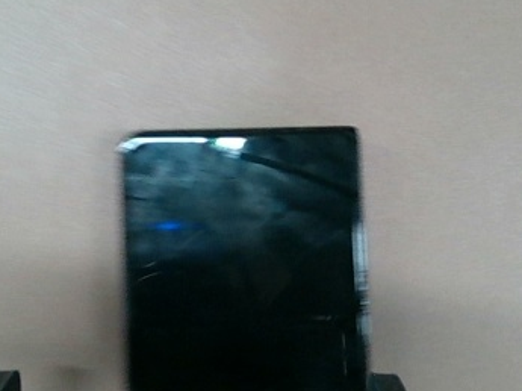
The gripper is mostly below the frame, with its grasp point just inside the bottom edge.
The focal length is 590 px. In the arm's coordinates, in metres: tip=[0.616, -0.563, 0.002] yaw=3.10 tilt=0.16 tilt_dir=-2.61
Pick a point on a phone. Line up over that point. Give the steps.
Phone: pixel (244, 311)
Going straight down, the gripper lands at: (196, 386)
Gap right in the picture ~ 0.013 m
Gap up in the picture ~ 0.022 m
Picture right, in the arm's axes = (cos(yaw), sin(yaw)) = (cos(3.10), sin(3.10)) = (-0.999, 0.042)
Picture up, in the arm's axes = (-sin(yaw), cos(yaw)) = (-0.042, -0.999)
Move = gap right * picture right + gap up * picture up = 0.013 * (-0.999, 0.042) + 0.022 * (-0.042, -0.999) = (-0.014, -0.021) m
Goal = tip + move = (0.616, -0.563) + (-0.014, -0.021) = (0.602, -0.584) m
Distance to move = sqrt((-0.014)**2 + (-0.021)**2) = 0.025 m
Lined up before the move (within 0.02 m)? 0.025 >= 0.02, so no
